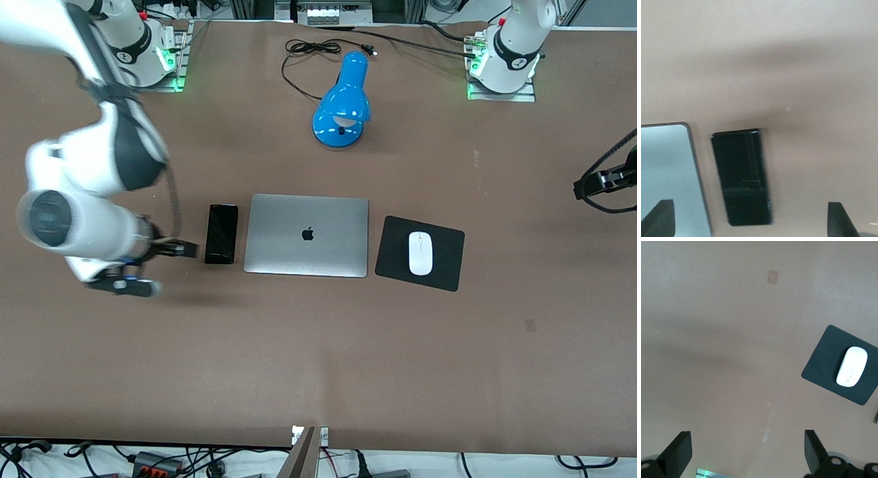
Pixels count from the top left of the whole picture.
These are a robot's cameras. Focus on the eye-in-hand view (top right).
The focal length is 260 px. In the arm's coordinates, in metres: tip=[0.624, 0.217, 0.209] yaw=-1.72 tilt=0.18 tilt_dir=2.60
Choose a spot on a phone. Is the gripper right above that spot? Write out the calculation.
Phone: pixel (741, 178)
Where the gripper would land: (772, 113)
Offset right in the image ≈ -0.047 m
Offset up in the image ≈ -0.099 m
Image right, in the arm's axes = (cos(yaw), sin(yaw)) = (cos(-1.72), sin(-1.72)) = (-0.149, -0.989)
Image up, in the arm's axes = (-sin(yaw), cos(yaw)) = (0.989, -0.149)
Move = offset right × image right + offset up × image up = -0.047 × (-0.149, -0.989) + (-0.099) × (0.989, -0.149) = (-0.091, 0.061) m
Target = tip + move = (0.624, 0.217) + (-0.091, 0.061) = (0.533, 0.278) m
Distance to move = √((-0.091)² + 0.061²) = 0.110 m
Lined up (within 0.02 m)? 0.110 ≥ 0.02, so no
